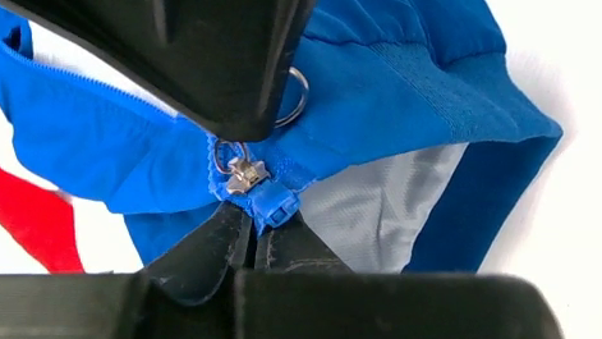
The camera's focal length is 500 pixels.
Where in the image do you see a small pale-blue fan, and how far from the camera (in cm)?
I can't see the small pale-blue fan here.
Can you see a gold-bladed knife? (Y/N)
N
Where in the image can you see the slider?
x=246, y=173
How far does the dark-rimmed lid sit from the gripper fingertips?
This image doesn't seem to have a dark-rimmed lid in it.
